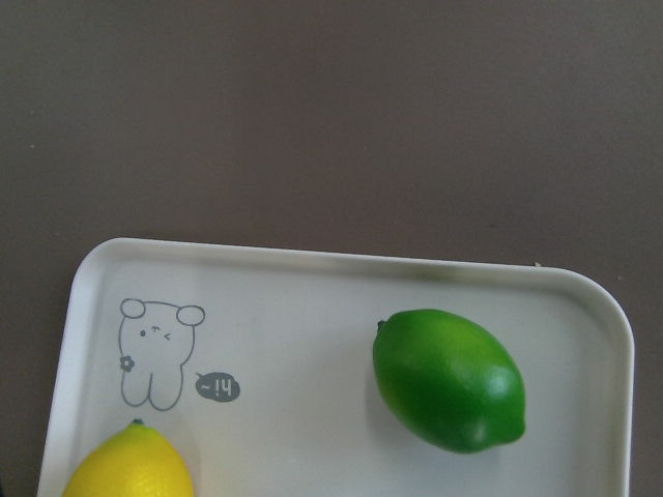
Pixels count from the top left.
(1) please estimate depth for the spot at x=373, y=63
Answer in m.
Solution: 0.276 meters
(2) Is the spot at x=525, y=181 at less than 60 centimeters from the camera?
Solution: yes
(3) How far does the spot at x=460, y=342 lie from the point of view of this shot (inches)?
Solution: 7.8 inches
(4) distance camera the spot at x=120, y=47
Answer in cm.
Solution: 33.4 centimeters
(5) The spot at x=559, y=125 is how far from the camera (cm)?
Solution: 24.2 centimeters
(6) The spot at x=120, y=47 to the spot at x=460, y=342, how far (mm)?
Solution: 301 millimeters
